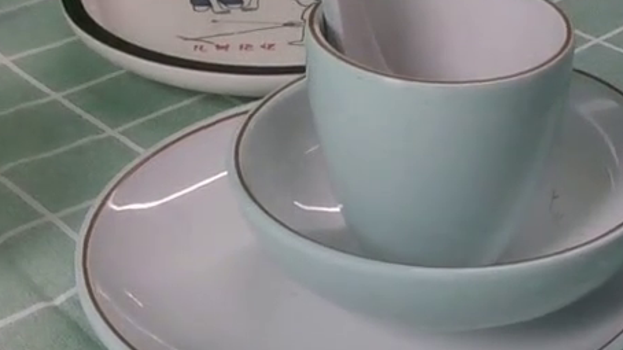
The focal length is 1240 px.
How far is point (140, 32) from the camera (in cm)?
52.1
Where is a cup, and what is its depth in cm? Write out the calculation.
Pixel: (435, 129)
Edge pixels: (313, 118), (563, 118)
Apparent size = 563 - 313 = 250 px
Actual size ≈ 6.8 cm
Depth = focal length × actual size / apparent size = 1240 × 6.8 / 250 = 33.7 cm
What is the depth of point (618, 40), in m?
0.536
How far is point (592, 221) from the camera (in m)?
0.373
